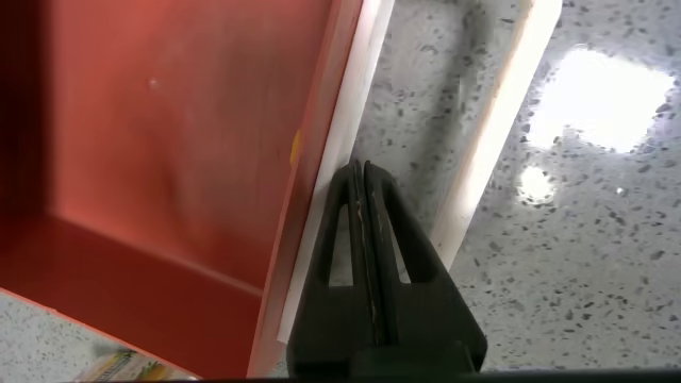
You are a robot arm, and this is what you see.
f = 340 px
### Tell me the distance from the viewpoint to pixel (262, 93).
0.158 m.

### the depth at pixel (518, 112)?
0.142 m.

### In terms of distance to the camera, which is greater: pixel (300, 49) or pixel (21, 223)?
Pixel (21, 223).

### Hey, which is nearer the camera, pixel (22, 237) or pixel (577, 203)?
Pixel (577, 203).

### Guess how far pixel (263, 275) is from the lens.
0.185 m.

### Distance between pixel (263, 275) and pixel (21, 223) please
0.136 m.

